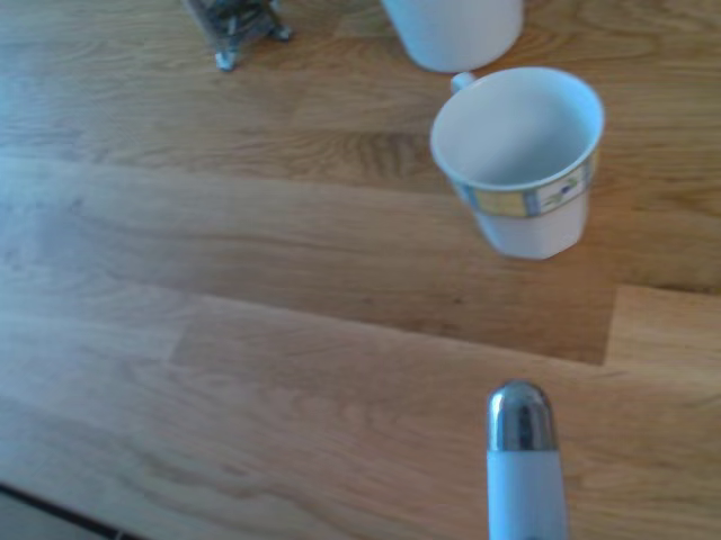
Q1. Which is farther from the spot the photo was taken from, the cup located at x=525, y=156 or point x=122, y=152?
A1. Point x=122, y=152 is further.

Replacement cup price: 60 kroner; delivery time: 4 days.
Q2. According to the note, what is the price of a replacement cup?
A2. A replacement cup costs 60 kroner.

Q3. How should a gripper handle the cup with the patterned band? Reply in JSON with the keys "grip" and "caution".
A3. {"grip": "hold it gently by the sides or rim and keep it upright", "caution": "it looks like ceramic, so avoid squeezing hard or dropping it"}

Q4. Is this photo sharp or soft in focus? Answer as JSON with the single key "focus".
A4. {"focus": "soft"}

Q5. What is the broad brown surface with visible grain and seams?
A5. It is a wooden surface, such as a tabletop or counter.

